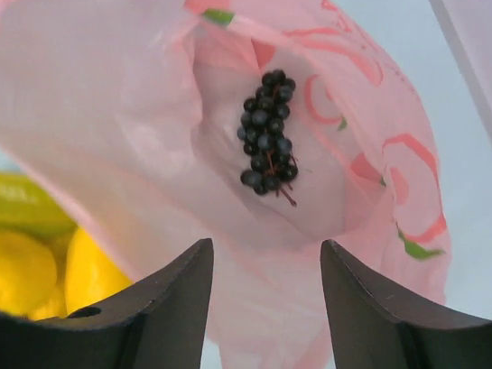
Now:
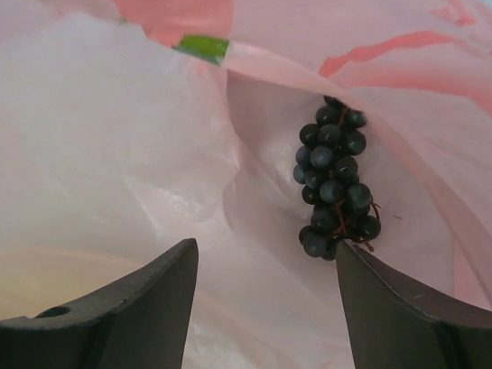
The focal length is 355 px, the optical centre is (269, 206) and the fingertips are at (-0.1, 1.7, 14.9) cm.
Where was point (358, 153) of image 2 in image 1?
[284, 118]
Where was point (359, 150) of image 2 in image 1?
[285, 116]
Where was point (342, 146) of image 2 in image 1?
[273, 113]
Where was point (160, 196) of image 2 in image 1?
[142, 131]
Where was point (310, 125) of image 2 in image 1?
[250, 99]
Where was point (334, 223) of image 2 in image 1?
[267, 165]
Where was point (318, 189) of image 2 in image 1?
[257, 140]
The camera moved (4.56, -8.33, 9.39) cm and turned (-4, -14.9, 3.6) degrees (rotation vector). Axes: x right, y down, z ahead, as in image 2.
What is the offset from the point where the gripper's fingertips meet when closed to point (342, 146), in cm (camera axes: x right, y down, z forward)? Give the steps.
Same point in image 1: (273, 113)
Lens distortion: small
Without the rotation = (273, 113) rotated by (4, 14.9, -3.6) degrees = (362, 79)
Disparity in y = 79 - 146 = -67 px
Pixels from centre = 79 - 206 = -127 px
Depth = (focal length * move down - pixels from centre * move ahead) / disparity = (355 * (-8.33) - (-127) * 9.39) / (-67) = (-2957.15 - (-1192.53)) / (-67) = -1764.62 / (-67) = 26.3 cm
Right of the camera = (x - centre x) * depth / focal length = (342 - 269) * 26.3 / 355 = 5.4 cm
Down from the camera = (y - centre y) * depth / focal length = (146 - 206) * 26.3 / 355 = -4.4 cm
From the fingertips = (right, down, depth) - fingertips = (5.4, -4.4, 26.3) - (-0.1, 1.7, 14.9) = (5.5, -6.1, 11.4) cm
Is that point where the fingertips would close? no
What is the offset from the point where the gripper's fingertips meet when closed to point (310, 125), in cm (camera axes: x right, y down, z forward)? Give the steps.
Same point in image 1: (250, 99)
Lens distortion: small
Without the rotation = (250, 99) rotated by (4, 14.9, -3.6) degrees = (336, 68)
Disparity in y = 68 - 125 = -57 px
Pixels from centre = 68 - 206 = -138 px
Depth = (focal length * move down - pixels from centre * move ahead) / disparity = (355 * (-8.33) - (-138) * 9.39) / (-57) = (-2957.15 - (-1295.82)) / (-57) = -1661.33 / (-57) = 29.1 cm
Right of the camera = (x - centre x) * depth / focal length = (310 - 269) * 29.1 / 355 = 3.4 cm
Down from the camera = (y - centre y) * depth / focal length = (125 - 206) * 29.1 / 355 = -6.6 cm
From the fingertips = (right, down, depth) - fingertips = (3.4, -6.6, 29.1) - (-0.1, 1.7, 14.9) = (3.5, -8.3, 14.2) cm
Is that point where the fingertips would close? no
